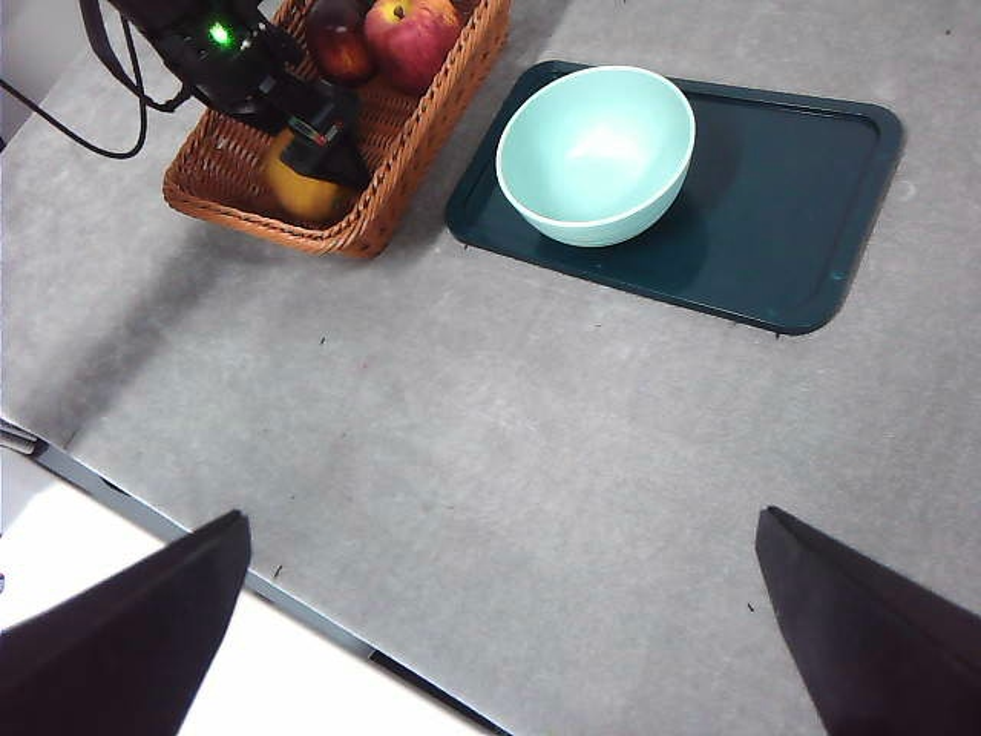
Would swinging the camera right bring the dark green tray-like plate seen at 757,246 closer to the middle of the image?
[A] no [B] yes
B
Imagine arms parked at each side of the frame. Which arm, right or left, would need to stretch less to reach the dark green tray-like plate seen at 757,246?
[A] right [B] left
A
